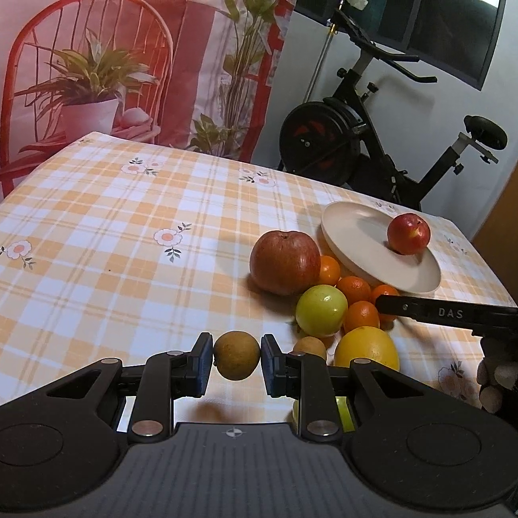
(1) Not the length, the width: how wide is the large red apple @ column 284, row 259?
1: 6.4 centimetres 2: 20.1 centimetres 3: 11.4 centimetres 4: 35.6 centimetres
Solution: 1: 6.4 centimetres
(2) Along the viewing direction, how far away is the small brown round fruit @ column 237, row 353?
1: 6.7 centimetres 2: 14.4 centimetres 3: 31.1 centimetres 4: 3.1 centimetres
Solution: 2: 14.4 centimetres
